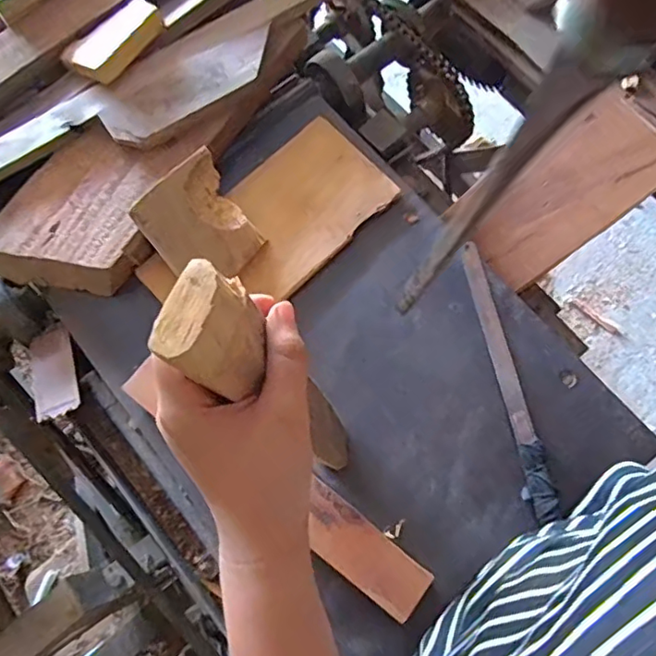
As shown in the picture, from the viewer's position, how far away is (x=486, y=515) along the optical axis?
0.559 metres

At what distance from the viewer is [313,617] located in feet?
0.985

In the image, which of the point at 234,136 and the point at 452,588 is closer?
the point at 452,588

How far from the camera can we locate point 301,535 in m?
0.271

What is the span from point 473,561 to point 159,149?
1.773 feet

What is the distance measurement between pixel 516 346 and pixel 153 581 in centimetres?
49.6

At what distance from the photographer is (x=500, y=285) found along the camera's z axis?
0.623 meters

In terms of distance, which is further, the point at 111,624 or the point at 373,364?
the point at 111,624

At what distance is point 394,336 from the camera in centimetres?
60.7

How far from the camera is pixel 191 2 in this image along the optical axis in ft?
2.098

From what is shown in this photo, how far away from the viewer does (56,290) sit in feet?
2.055

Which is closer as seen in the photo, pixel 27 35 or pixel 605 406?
pixel 605 406

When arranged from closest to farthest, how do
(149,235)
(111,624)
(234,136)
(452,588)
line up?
(452,588) < (149,235) < (234,136) < (111,624)

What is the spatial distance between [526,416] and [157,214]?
43.0cm

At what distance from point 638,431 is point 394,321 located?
269 mm

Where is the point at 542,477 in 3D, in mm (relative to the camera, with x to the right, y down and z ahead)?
(209, 145, 558)

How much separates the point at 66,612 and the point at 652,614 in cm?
68.9

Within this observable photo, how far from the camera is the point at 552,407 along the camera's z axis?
58.1cm

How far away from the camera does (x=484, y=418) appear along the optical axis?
0.584m

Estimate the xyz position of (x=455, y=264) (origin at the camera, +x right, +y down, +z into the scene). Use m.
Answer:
(0.141, -0.070, 0.632)

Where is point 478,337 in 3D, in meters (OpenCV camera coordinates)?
(0.160, 0.010, 0.609)

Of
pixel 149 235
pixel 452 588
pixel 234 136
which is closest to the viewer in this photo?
pixel 452 588

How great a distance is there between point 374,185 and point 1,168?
421 millimetres
